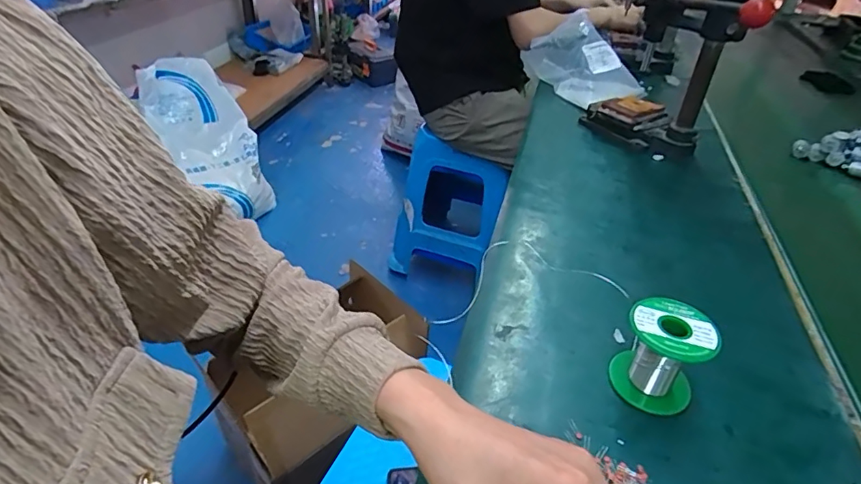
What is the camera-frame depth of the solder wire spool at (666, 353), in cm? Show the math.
Opposite edges: (685, 303), (643, 411)
Real size across the line of sight ≈ 10.0 cm
Apparent size = sqrt((685 - 643)^2 + (411 - 303)^2) = 116 px
Focal length ≈ 500 px
Depth = focal length * real size / apparent size = 500 * 10.0 / 116 = 43.1 cm
